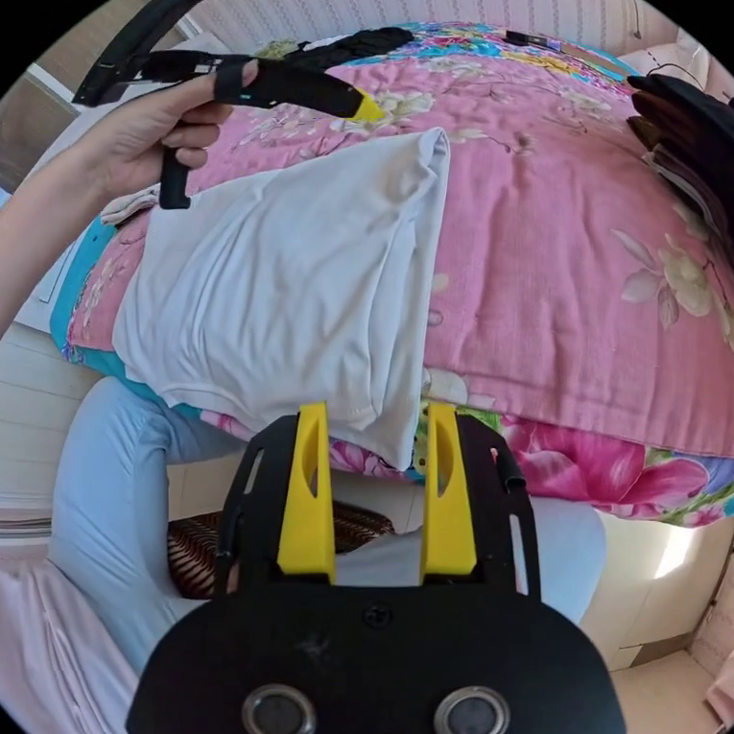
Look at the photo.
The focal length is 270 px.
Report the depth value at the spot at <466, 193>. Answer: 214 mm
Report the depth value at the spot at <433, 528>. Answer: 61 mm
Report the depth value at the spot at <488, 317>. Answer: 181 mm
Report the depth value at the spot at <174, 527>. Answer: 324 mm
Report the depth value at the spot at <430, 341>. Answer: 190 mm
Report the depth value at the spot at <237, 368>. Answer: 252 mm
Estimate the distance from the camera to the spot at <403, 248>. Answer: 199 mm
